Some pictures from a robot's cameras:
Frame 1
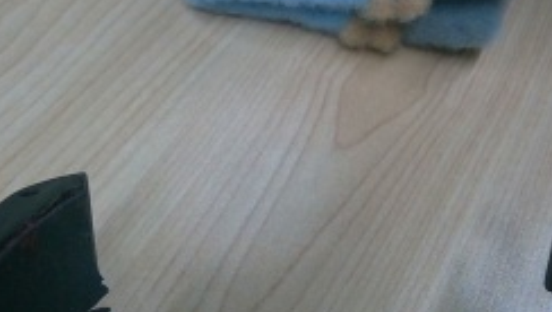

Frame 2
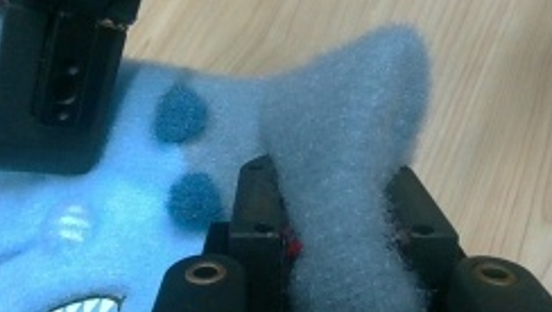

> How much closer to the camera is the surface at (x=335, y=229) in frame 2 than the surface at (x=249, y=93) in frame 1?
74 mm
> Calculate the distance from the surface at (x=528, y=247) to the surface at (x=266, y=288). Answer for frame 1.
Approximately 64 mm
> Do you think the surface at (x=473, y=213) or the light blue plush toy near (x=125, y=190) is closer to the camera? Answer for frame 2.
The light blue plush toy near (x=125, y=190)
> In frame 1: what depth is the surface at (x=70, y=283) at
Approximately 81 mm
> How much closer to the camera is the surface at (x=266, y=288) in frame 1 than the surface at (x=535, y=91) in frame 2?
146 mm
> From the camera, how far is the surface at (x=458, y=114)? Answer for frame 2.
Approximately 266 mm
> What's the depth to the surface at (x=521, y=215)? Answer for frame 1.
Approximately 123 mm
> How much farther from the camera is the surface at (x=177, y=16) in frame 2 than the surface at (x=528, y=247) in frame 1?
255 mm
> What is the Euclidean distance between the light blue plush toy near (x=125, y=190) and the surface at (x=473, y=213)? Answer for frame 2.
Approximately 188 mm
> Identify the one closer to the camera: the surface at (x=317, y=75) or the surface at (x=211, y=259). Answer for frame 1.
The surface at (x=211, y=259)
